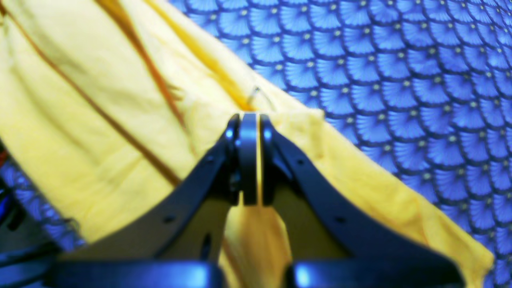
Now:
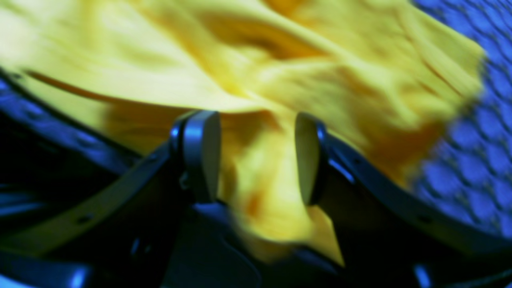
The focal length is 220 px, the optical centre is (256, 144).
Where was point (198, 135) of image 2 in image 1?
moved
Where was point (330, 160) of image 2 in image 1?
on the gripper
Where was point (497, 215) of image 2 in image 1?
out of view
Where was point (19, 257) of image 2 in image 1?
on the gripper
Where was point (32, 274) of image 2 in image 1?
on the gripper
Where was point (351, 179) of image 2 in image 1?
on the gripper
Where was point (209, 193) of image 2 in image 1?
on the gripper
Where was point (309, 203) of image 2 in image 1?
on the gripper
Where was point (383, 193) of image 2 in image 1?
on the gripper
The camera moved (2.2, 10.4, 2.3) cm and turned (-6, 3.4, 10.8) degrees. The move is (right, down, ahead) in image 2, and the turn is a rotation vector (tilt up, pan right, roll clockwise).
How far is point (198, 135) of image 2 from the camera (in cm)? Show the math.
Match in image 1: it moved, so can't triangulate
Estimated depth: about 8.0 cm
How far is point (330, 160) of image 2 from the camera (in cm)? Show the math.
Match in image 1: it moves with the camera, so can't triangulate
Estimated depth: about 8.0 cm
